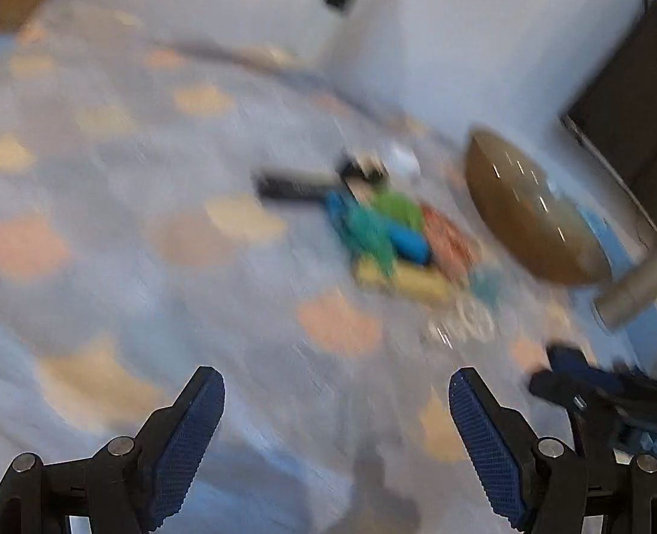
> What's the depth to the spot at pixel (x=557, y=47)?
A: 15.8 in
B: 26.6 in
A
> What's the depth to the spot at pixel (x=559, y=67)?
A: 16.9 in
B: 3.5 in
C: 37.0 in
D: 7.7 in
A
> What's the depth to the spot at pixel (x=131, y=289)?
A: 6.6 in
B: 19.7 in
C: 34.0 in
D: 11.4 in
A
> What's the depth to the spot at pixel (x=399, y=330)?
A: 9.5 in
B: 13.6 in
A
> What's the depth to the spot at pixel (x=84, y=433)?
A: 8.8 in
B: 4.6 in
B
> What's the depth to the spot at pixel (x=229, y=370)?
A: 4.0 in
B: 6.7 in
B
